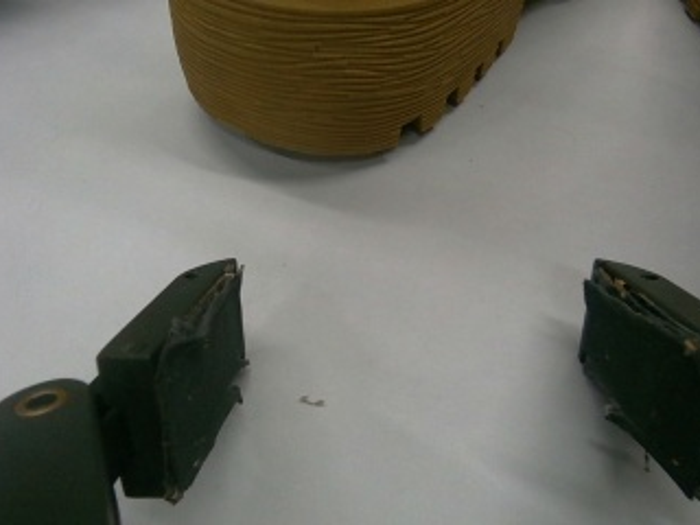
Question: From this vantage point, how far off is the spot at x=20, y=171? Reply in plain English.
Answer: I'd say 144 millimetres.

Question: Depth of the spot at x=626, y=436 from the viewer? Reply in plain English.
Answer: Around 93 millimetres.

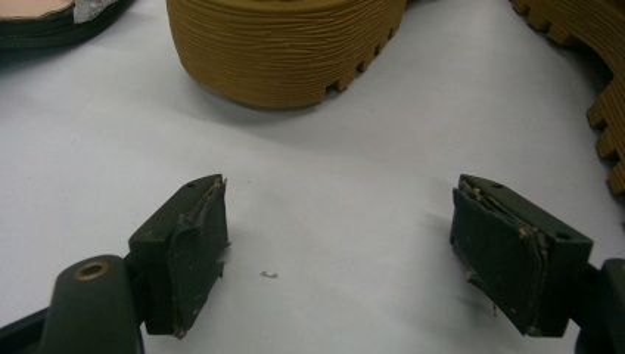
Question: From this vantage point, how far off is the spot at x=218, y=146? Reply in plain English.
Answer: I'd say 129 millimetres.

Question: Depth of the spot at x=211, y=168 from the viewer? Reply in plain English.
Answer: Around 123 millimetres.

